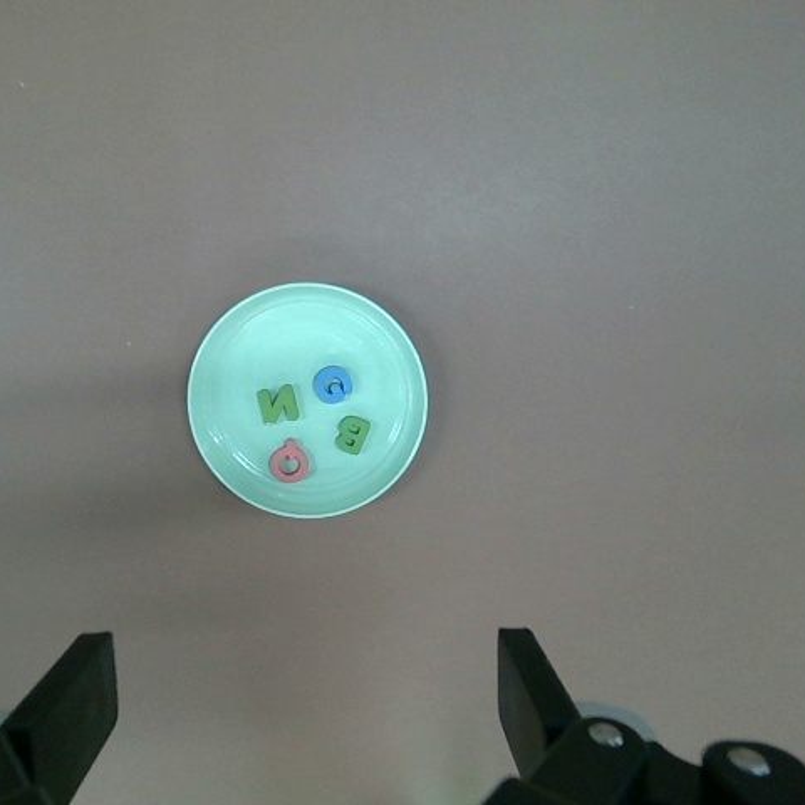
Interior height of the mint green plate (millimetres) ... 19
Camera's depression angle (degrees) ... 78
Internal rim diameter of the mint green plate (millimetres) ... 187
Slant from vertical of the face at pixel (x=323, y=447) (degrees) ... 88
